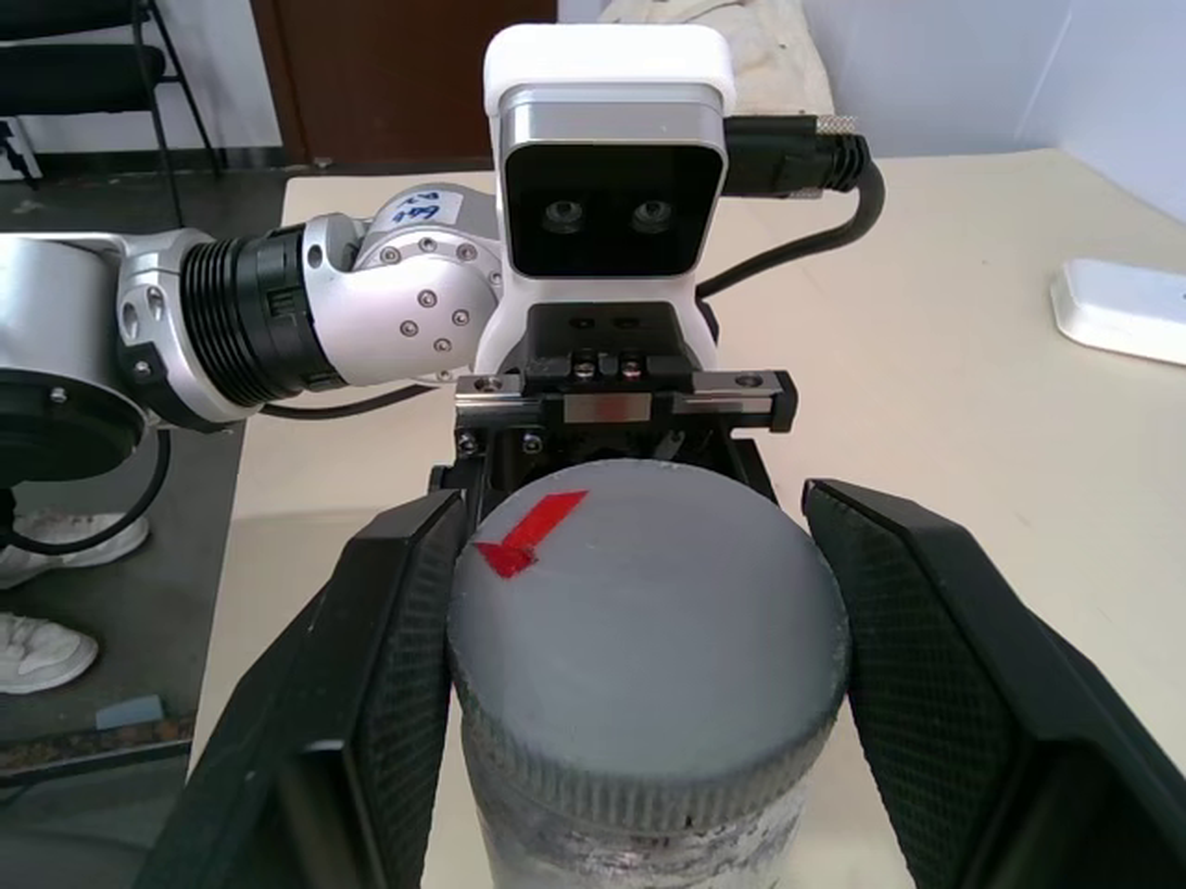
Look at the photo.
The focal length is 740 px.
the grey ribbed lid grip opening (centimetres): 4.5
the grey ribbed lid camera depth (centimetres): 8.0
